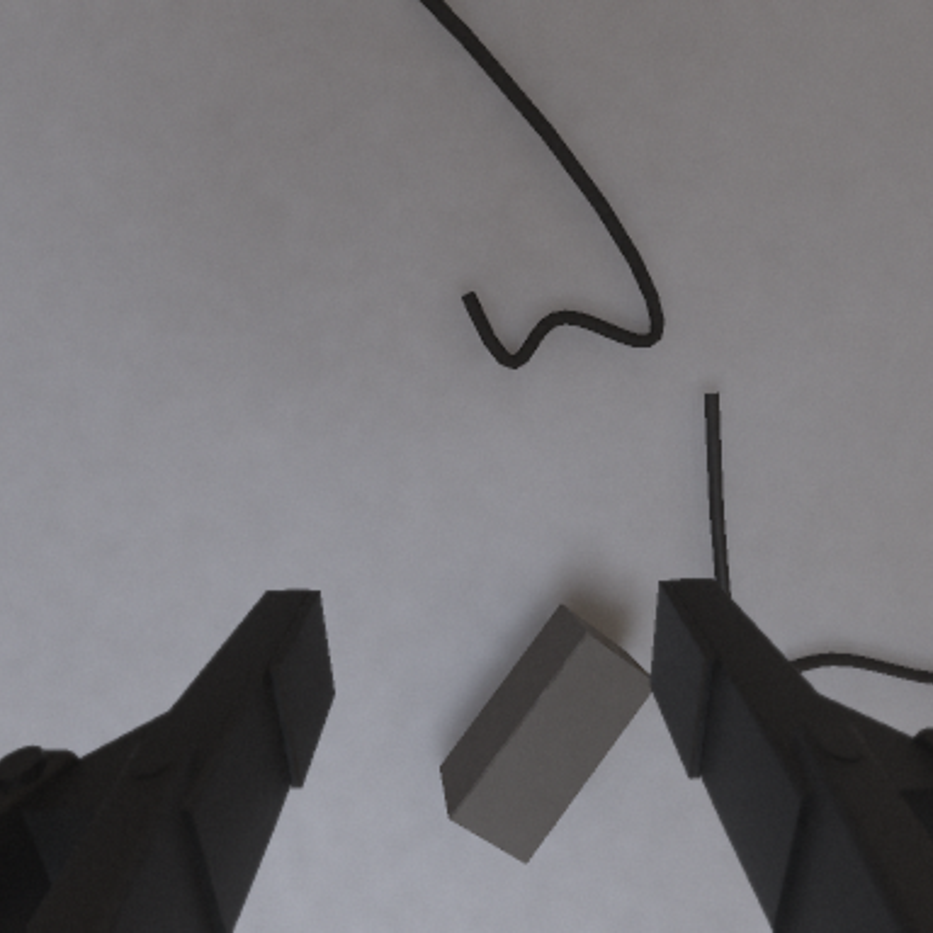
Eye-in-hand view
Query: By how much, and which way, is the box at (543, 734) off to the side of the gripper, in m? Format: JSON Use signs: + is right.
Result: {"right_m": 0.022}
Query: displacement to the spot at (832, 421), fingertip origin, gripper axes
(in m) Format: JSON Positive means right and down and forward.
Result: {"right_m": 0.165, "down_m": -0.002, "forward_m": 0.161}
Query: In gripper-forward terms, how far away is the box at (543, 734) from the tips, in m? Format: JSON
Result: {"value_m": 0.075}
Query: camera to the spot at (377, 560) distance pls
(in m) Format: JSON
Result: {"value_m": 0.218}
Query: Say whether the arm needs to shift left or right to align with the spot at (377, 560). Format: JSON
Result: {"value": "left"}
